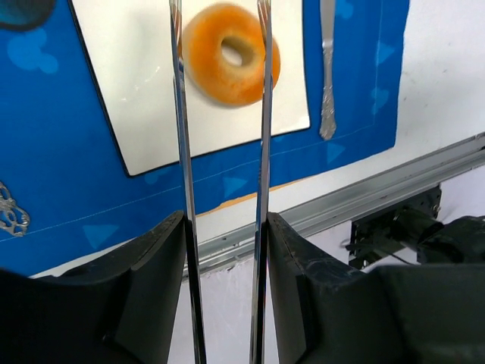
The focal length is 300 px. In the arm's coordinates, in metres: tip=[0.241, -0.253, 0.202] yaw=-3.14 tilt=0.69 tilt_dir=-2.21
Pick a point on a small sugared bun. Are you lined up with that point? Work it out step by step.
Small sugared bun: pixel (223, 26)
Spot straight below the gripper: (156, 147)
Error right in the picture ≈ 0.058 m
Error up in the picture ≈ 0.107 m
Picture right, in the arm's axes = (cos(yaw), sin(yaw)) = (cos(-3.14), sin(-3.14)) = (-1.000, -0.002)
Picture up, in the arm's axes = (-sin(yaw), cos(yaw)) = (0.002, -1.000)
Move = error right * picture right + error up * picture up = 0.058 * (-1.000, -0.002) + 0.107 * (0.002, -1.000) = (-0.058, -0.107) m
Goal = tip + move = (0.241, -0.253) + (-0.058, -0.107) = (0.183, -0.360) m
Distance to move = sqrt((-0.058)^2 + (-0.107)^2) = 0.122 m
Lined up (within 0.02 m)? 0.122 >= 0.02, so no
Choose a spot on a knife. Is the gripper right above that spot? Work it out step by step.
Knife: pixel (327, 117)
Spot straight below the gripper: (156, 147)
Error right in the picture ≈ 0.218 m
Error up in the picture ≈ 0.016 m
Picture right, in the arm's axes = (cos(yaw), sin(yaw)) = (cos(-3.14), sin(-3.14)) = (-1.000, -0.002)
Picture up, in the arm's axes = (-sin(yaw), cos(yaw)) = (0.002, -1.000)
Move = error right * picture right + error up * picture up = 0.218 * (-1.000, -0.002) + 0.016 * (0.002, -1.000) = (-0.218, -0.016) m
Goal = tip + move = (0.241, -0.253) + (-0.218, -0.016) = (0.023, -0.269) m
Distance to move = sqrt((-0.218)^2 + (-0.016)^2) = 0.219 m
Lined up (within 0.02 m)? 0.219 >= 0.02, so no
